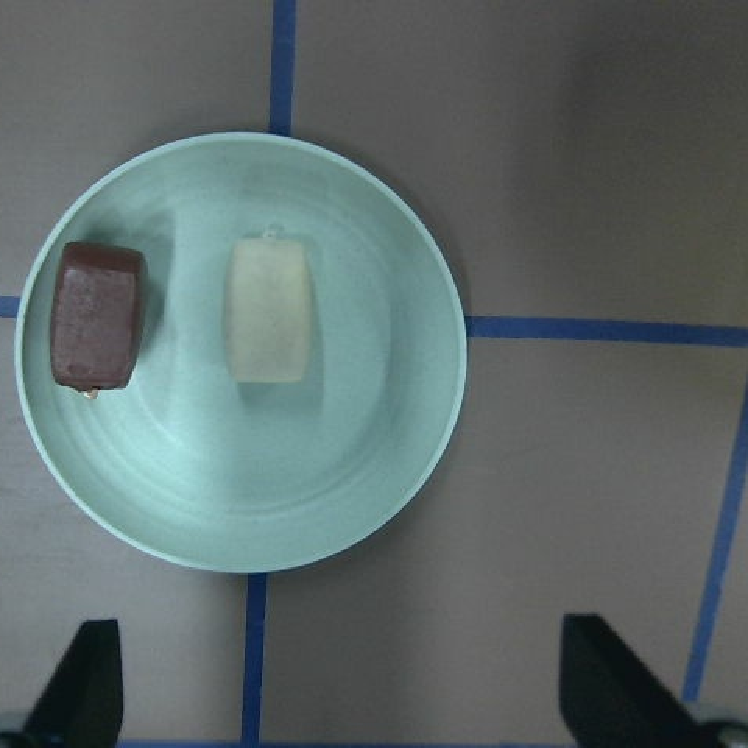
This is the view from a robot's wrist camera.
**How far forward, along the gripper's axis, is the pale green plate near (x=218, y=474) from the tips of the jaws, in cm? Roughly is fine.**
about 19 centimeters

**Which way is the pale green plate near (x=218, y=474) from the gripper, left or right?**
left

